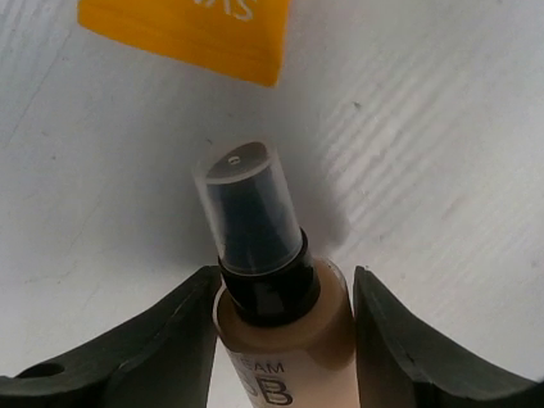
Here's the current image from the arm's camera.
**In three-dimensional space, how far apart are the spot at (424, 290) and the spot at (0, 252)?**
About 13.3cm.

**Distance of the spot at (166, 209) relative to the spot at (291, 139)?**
About 4.1cm.

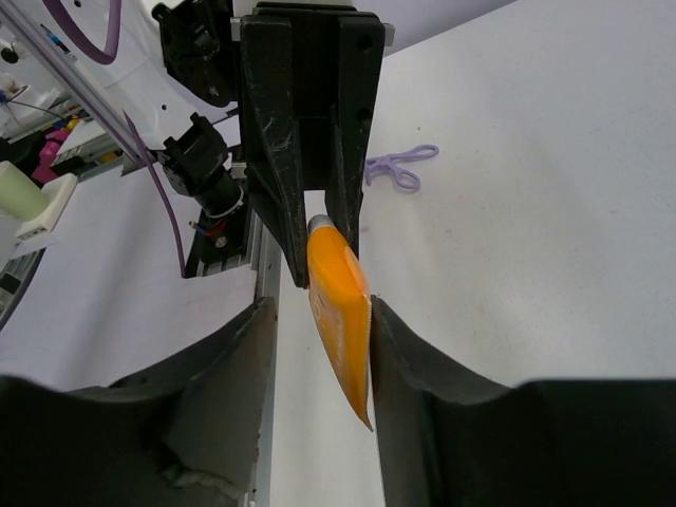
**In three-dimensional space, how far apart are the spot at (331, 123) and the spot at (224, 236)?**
About 39.3cm.

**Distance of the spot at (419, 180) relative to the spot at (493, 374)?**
About 25.9cm.

